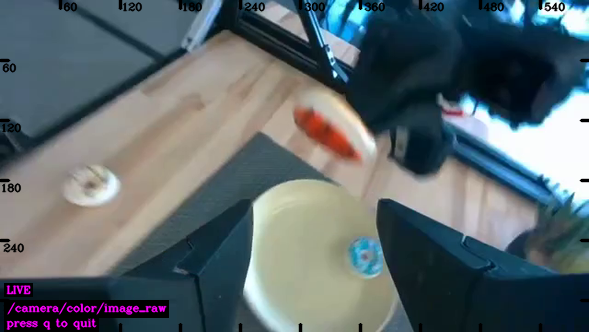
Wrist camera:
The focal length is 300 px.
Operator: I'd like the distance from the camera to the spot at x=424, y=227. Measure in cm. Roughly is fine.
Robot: 8 centimetres.
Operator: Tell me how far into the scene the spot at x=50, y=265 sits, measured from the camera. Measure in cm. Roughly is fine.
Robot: 28 centimetres.
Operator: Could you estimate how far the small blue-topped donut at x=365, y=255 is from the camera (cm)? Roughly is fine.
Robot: 37 centimetres.
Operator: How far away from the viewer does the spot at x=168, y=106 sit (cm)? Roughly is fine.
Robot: 43 centimetres.
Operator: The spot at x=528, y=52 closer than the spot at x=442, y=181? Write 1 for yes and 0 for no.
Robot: 1
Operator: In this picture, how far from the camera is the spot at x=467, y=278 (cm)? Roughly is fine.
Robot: 6 centimetres.
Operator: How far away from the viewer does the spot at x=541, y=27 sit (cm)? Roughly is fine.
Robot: 17 centimetres.
